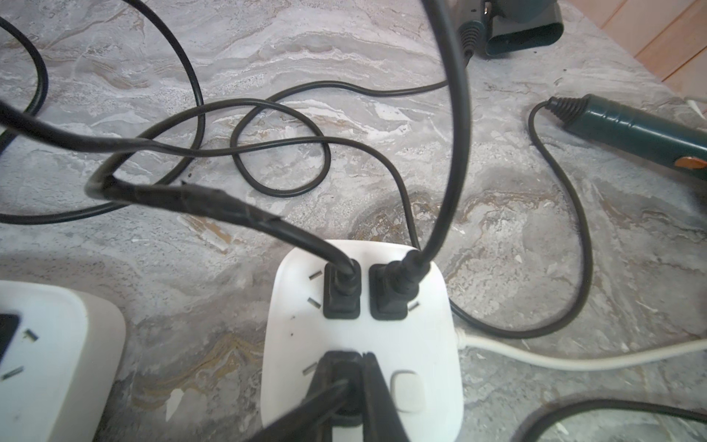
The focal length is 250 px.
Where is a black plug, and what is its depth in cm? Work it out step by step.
Pixel: (340, 307)
Edge pixels: (323, 288), (361, 289)
Span in pixels = √((361 − 323)² + (289 − 288)²) = 38 px
Physical span ≈ 1.9 cm
Depth = focal length × physical span ÷ span in pixels = 250 × 1.9 ÷ 38 = 12.5 cm
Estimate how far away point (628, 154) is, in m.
0.259
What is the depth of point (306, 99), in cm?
22.6
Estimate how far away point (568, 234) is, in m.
0.204
